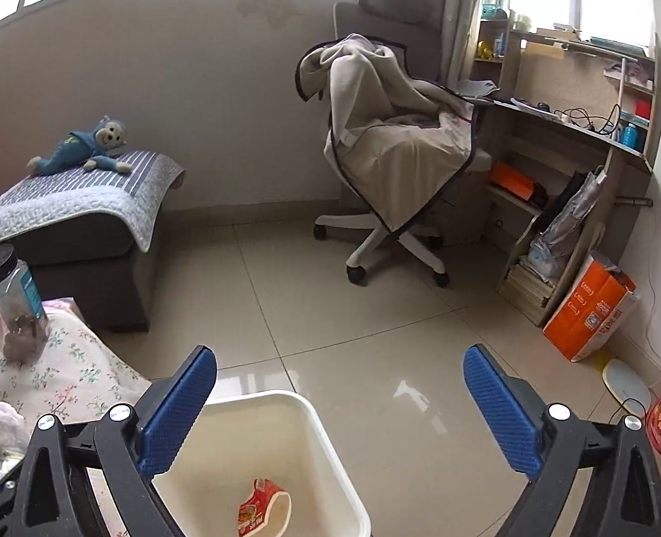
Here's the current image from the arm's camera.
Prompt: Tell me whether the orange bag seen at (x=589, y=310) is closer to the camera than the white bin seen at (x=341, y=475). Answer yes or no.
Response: No.

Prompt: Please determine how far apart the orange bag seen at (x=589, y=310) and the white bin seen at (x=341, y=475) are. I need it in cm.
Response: 92.1cm.

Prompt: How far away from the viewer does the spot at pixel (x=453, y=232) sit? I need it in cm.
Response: 134.0cm.

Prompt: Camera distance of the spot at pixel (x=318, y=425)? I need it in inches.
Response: 12.3in.

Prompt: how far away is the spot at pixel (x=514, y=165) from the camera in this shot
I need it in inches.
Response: 47.6in.

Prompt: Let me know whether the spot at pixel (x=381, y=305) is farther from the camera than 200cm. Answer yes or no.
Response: No.

